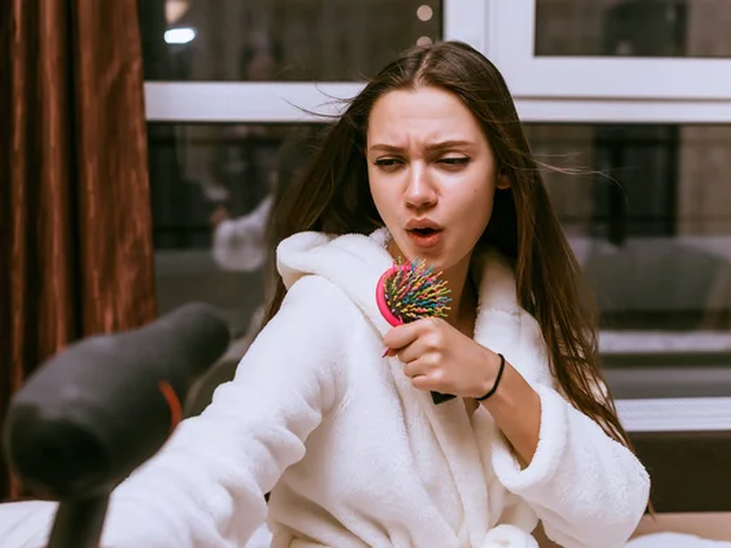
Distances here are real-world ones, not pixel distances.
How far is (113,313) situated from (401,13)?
93cm

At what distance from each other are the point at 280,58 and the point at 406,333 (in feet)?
3.62

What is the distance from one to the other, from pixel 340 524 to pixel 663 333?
1585 millimetres

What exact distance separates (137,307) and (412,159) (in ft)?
2.36

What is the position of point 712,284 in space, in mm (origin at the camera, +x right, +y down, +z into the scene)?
(974, 29, 2315)

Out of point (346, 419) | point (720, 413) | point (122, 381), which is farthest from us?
point (720, 413)

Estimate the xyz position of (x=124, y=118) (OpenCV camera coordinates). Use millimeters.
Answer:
(-445, -287, 1506)

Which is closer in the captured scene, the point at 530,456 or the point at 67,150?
the point at 530,456

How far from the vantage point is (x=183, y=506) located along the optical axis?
2.01 ft

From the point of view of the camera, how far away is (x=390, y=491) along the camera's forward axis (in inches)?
38.8

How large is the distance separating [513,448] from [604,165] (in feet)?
3.90

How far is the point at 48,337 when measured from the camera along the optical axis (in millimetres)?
1480

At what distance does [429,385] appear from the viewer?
3.03ft

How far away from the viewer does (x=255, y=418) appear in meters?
0.78

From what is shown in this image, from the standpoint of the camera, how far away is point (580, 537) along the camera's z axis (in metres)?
1.08

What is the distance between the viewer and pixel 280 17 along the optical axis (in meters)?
1.86

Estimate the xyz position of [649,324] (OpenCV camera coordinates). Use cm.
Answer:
(80, 14, 233)

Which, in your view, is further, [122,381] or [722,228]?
[722,228]

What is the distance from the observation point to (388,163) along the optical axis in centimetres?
108

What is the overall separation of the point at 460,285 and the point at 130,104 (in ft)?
2.35

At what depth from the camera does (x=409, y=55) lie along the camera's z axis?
111 centimetres

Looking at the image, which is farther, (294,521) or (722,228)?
(722,228)

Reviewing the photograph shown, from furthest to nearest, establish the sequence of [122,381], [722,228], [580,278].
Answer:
[722,228], [580,278], [122,381]
